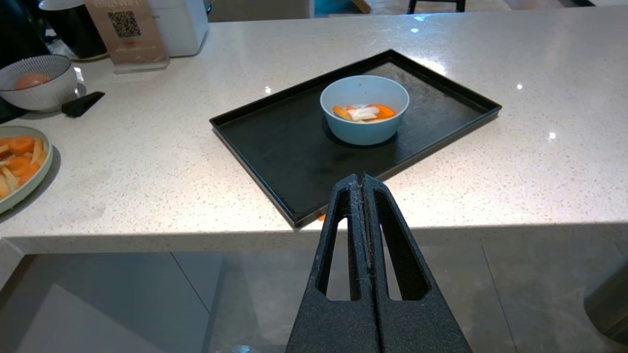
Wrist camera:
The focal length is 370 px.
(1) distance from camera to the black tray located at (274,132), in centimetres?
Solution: 54.0 centimetres
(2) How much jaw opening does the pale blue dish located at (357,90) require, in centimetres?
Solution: 11.6 centimetres
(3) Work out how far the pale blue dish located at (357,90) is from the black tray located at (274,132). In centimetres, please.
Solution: 14.0 centimetres
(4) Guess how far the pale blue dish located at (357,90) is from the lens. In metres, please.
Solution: 0.555 metres
